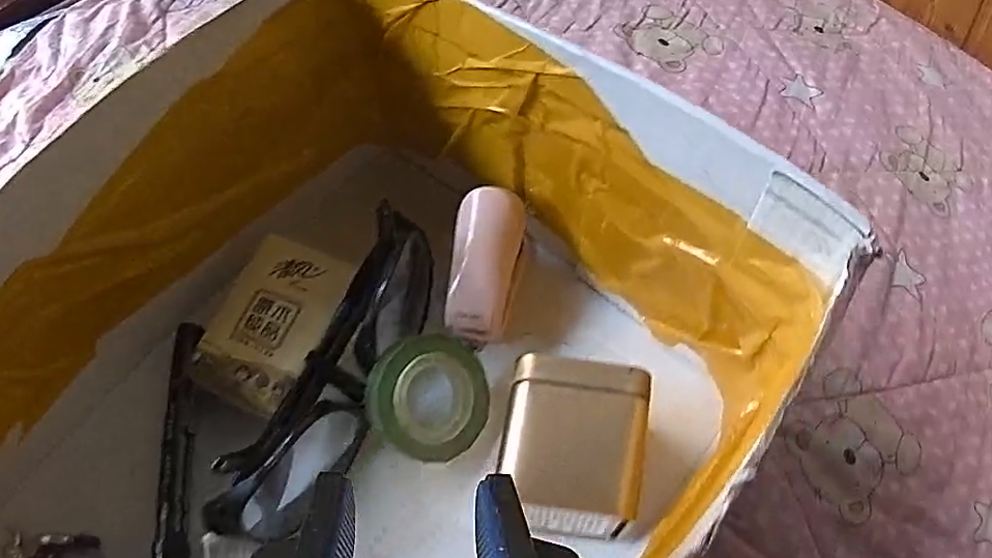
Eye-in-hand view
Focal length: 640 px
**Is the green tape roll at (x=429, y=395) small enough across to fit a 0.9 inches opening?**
no

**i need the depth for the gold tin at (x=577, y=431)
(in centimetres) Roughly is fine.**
about 20 centimetres

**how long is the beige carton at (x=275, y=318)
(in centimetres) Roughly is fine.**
about 7 centimetres

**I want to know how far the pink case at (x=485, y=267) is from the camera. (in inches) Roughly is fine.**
about 10 inches

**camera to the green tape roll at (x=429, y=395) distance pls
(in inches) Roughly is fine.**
about 9 inches

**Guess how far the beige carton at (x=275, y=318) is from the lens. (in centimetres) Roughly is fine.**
about 26 centimetres

